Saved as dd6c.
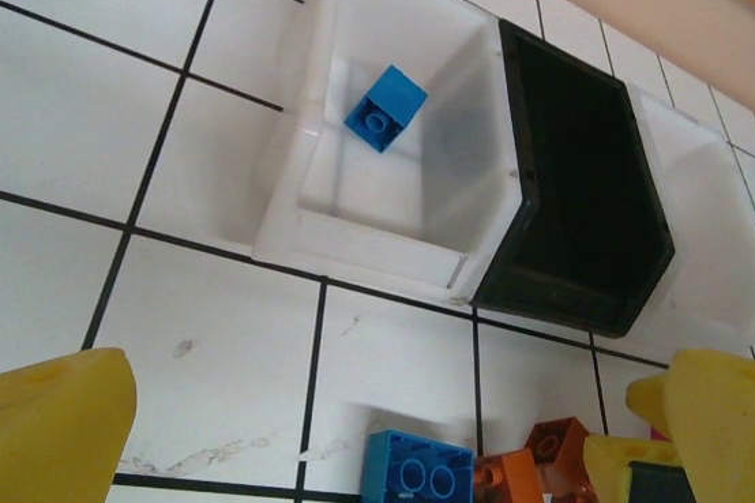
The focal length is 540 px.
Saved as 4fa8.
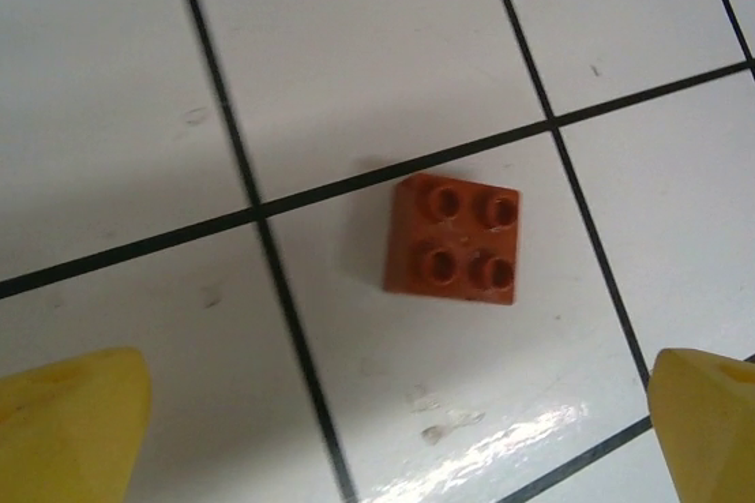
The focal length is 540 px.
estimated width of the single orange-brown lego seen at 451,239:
3.5 centimeters
